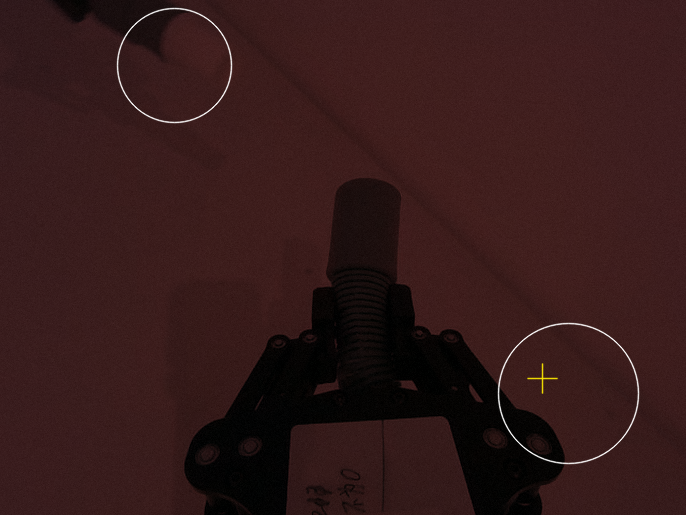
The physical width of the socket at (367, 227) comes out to 2.9 cm.
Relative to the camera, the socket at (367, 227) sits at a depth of 17.5 cm.
